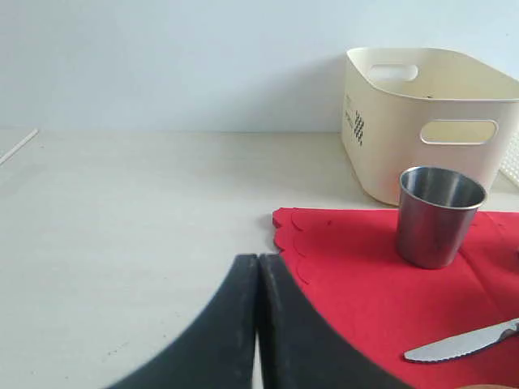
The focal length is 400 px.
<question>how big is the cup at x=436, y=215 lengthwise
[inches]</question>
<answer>I make the cup at x=436, y=215 about 4.0 inches.</answer>
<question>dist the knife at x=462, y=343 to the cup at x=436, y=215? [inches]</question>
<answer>4.1 inches</answer>
